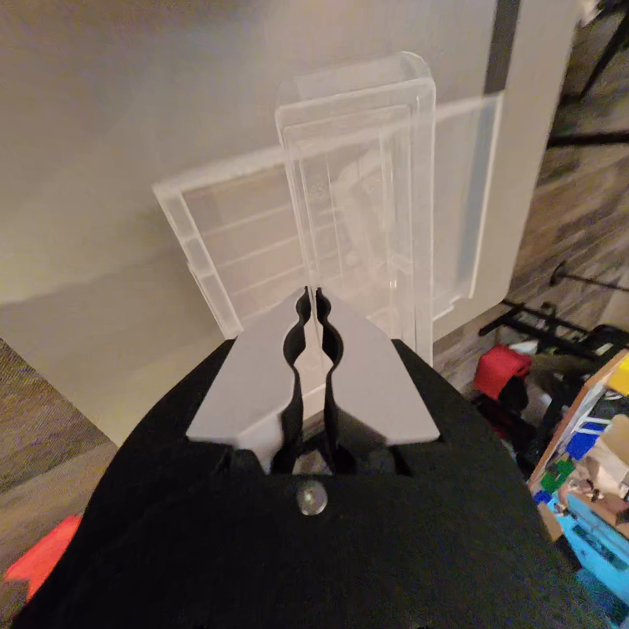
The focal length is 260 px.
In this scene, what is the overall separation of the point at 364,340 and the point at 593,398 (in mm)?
2521

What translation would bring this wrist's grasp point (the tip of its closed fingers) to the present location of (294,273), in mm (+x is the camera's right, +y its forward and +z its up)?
(-24, 165, 34)

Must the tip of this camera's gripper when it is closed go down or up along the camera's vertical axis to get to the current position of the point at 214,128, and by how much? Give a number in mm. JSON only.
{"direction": "up", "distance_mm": 142}

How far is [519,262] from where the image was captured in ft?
6.516

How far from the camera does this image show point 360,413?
69mm

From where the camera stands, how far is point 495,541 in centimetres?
4.4

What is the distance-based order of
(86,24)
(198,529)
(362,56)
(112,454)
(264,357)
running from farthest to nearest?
(112,454), (362,56), (86,24), (264,357), (198,529)

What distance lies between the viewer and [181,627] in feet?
0.119

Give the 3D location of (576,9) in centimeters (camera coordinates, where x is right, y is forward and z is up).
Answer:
(36.1, 36.3, 42.1)

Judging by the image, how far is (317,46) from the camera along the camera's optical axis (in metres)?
0.235

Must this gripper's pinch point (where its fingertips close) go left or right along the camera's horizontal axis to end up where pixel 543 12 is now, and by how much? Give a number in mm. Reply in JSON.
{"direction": "right", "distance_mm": 294}

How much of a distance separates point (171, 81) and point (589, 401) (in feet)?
8.202

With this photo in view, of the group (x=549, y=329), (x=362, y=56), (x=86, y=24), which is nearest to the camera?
(x=86, y=24)

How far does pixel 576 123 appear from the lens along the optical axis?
5.271 ft

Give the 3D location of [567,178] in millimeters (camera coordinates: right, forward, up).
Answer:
(1752, 1827, 940)

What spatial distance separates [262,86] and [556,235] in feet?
9.011

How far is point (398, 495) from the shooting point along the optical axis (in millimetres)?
50

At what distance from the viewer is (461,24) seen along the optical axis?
29.2 centimetres

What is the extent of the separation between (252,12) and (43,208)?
21.8 cm

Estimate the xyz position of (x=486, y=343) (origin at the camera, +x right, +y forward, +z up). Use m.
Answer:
(1.508, 2.308, -0.254)

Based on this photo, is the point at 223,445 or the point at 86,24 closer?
the point at 223,445

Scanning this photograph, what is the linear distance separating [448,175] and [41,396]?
125.1 centimetres

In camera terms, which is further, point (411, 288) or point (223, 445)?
point (411, 288)

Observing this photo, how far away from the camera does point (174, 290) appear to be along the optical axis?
26.0cm

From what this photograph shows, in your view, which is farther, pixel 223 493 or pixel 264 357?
pixel 264 357

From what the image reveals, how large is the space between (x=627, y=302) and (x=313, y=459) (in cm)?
479.0

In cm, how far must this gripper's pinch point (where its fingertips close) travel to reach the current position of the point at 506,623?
13.2
